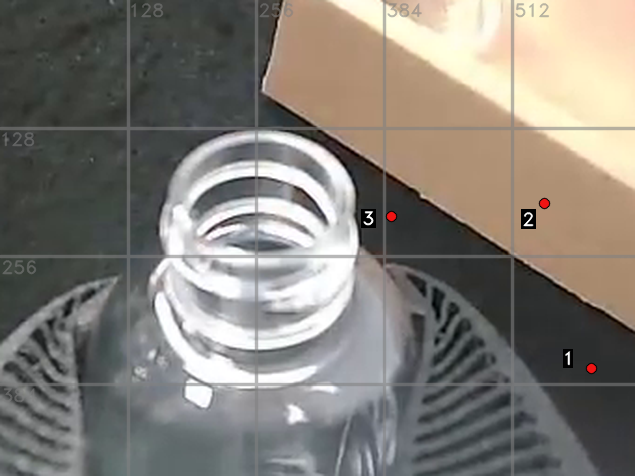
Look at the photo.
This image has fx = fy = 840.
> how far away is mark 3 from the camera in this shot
That's 21.1 centimeters.
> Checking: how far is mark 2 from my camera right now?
That's 19.1 centimeters.
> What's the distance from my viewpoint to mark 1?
Approximately 21.4 centimeters.
